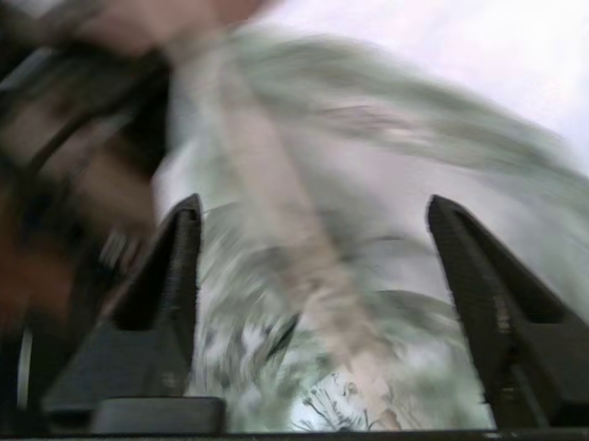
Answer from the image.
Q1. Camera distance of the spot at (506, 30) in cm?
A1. approx. 39.0 centimeters

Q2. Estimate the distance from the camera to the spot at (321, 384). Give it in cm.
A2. approx. 33.6 centimeters

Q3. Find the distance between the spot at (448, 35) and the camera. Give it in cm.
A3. approx. 43.4 centimeters

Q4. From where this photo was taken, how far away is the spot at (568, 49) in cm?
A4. approx. 34.1 centimeters

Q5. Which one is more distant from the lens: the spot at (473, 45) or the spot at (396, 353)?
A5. the spot at (473, 45)

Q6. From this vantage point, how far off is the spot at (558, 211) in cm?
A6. approx. 28.6 centimeters

